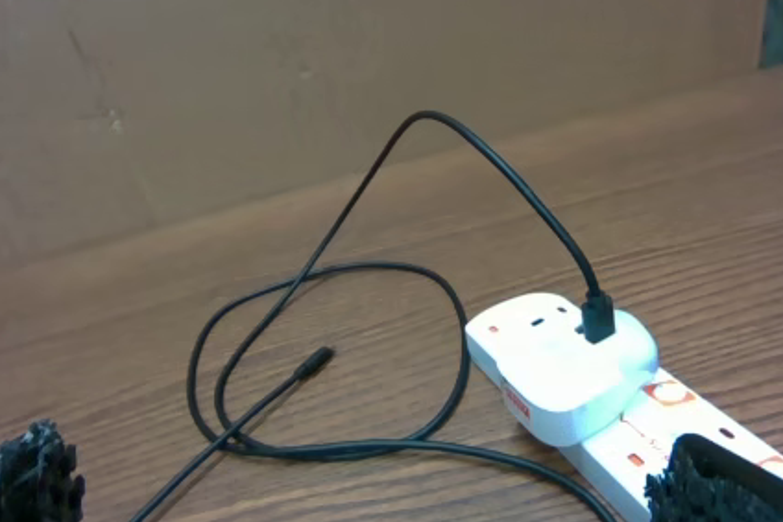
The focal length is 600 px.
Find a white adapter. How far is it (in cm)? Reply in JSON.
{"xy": [601, 404], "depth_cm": 25.5}
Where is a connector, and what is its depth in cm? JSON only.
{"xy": [597, 308], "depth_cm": 25.9}
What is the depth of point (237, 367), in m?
0.401
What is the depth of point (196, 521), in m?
0.305
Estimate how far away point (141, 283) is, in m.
0.533
